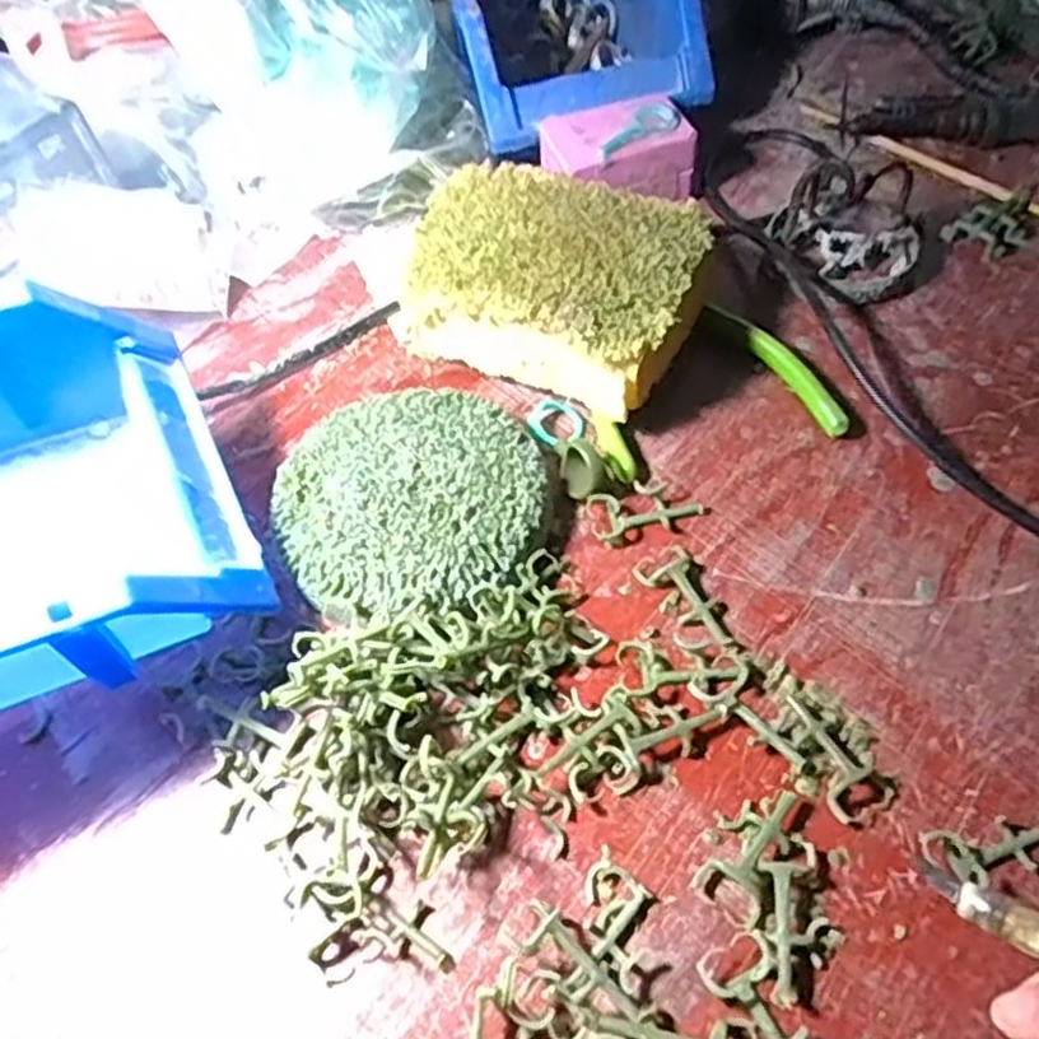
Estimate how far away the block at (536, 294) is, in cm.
38.6
